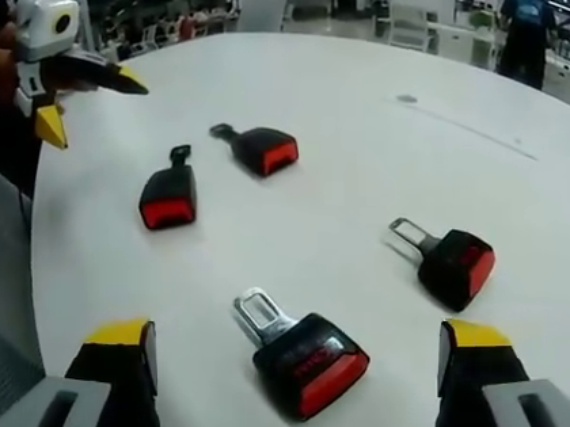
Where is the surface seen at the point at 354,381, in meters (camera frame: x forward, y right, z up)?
(0.133, 0.037, -0.091)

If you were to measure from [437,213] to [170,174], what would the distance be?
26.9 cm

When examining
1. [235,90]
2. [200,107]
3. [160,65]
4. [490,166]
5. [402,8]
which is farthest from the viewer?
[402,8]

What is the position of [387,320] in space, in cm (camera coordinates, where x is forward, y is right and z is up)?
(17.4, 6.8, -7.2)

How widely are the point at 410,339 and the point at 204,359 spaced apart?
132mm

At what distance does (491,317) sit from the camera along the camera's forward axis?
0.160 metres

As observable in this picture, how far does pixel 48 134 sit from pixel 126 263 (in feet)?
0.467

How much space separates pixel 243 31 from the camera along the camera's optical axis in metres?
1.482

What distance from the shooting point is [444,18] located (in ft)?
9.575

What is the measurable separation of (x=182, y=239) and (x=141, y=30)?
5.565m

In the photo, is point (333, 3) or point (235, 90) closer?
point (235, 90)

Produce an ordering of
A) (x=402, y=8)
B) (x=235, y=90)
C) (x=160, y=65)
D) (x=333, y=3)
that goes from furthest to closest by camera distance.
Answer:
1. (x=333, y=3)
2. (x=402, y=8)
3. (x=160, y=65)
4. (x=235, y=90)

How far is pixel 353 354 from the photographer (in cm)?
13.1

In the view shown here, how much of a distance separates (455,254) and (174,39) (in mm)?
5082

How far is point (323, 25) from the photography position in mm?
4372

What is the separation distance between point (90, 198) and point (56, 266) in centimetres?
11.3

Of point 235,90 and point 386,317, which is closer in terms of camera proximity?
point 386,317

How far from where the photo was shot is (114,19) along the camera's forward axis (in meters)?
4.057

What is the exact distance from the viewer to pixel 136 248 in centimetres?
23.7

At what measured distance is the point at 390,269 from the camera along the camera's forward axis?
207 mm

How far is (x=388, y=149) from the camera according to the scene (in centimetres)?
34.6

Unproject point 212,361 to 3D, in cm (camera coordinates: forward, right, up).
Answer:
(16.0, -4.6, -9.3)

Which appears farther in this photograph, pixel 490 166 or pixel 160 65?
pixel 160 65
